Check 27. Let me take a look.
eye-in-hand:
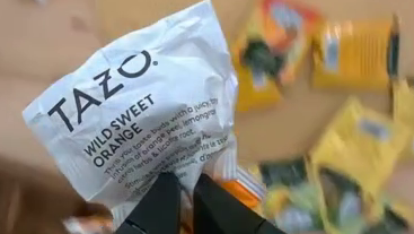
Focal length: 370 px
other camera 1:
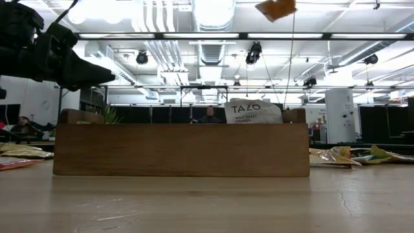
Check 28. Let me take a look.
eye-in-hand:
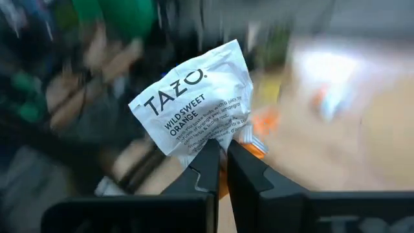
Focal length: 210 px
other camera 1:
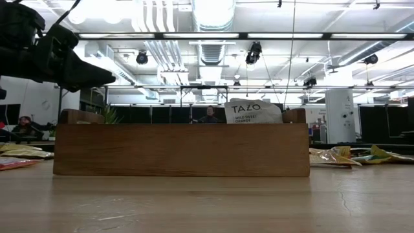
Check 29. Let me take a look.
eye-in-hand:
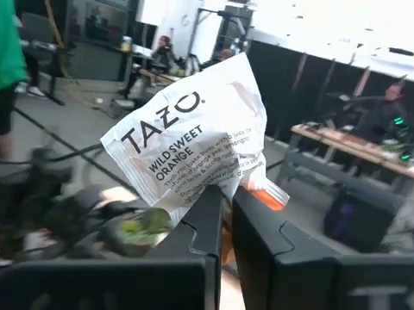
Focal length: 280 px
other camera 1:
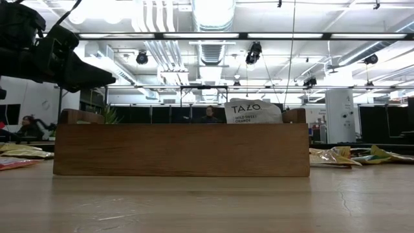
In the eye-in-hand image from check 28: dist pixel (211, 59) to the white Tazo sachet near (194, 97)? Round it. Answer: Roughly 2 centimeters.
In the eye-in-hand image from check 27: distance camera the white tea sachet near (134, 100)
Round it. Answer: Roughly 10 centimeters.
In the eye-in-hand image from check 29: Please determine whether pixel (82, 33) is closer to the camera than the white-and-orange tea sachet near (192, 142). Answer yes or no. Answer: No.
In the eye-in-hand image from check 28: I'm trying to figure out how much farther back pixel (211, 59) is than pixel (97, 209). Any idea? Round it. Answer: Roughly 7 centimeters.
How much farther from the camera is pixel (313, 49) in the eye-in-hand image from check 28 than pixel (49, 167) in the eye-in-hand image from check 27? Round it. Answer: 26 centimeters.
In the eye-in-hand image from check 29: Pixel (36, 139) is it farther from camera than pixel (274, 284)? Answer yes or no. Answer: Yes.
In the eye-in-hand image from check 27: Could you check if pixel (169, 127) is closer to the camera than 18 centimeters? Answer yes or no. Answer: Yes.
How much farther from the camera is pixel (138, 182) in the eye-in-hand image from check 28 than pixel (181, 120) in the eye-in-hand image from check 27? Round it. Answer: 52 centimeters.
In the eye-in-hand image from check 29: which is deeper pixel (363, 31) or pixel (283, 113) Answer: Pixel (283, 113).
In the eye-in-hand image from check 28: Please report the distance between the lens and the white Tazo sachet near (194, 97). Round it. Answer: Roughly 10 centimeters.
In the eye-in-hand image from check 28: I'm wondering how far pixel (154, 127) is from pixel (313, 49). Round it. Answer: Roughly 68 centimeters.
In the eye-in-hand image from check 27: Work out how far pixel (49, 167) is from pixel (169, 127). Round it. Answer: Roughly 34 centimeters.
